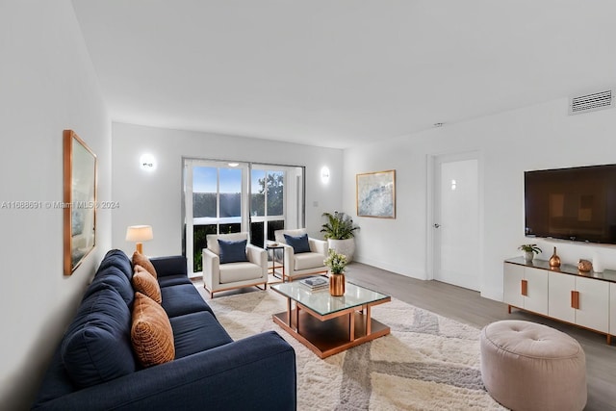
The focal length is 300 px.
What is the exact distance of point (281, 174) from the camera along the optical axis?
5.93m

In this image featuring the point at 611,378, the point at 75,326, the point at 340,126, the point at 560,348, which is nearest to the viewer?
the point at 75,326

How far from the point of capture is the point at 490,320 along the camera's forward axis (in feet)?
10.7

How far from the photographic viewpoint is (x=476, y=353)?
2541 mm

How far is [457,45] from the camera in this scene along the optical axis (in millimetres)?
2199

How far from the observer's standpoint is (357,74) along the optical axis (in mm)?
2699

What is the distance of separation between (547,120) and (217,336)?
4.07 metres

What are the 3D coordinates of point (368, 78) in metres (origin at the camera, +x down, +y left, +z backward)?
(-1.18, -0.56, -2.78)

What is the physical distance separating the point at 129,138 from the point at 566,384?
5298 millimetres

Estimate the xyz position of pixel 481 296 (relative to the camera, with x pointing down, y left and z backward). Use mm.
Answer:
(1234, -2344, -4035)

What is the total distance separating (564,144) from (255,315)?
12.8 feet

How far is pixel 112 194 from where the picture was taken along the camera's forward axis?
4207 mm

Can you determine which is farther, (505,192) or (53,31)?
(505,192)

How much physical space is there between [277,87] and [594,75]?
2909 millimetres

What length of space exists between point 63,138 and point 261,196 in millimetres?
4017

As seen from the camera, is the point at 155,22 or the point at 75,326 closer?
the point at 75,326

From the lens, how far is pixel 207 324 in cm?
220

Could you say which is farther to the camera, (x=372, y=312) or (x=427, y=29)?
(x=372, y=312)

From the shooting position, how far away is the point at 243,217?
5.36 meters

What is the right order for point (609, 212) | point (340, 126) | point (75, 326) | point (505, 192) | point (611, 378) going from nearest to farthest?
point (75, 326) → point (611, 378) → point (609, 212) → point (505, 192) → point (340, 126)

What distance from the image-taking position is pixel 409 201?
16.8 feet

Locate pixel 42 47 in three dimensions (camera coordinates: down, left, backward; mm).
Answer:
(-693, 1165, -1313)

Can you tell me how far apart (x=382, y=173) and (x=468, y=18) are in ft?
12.4
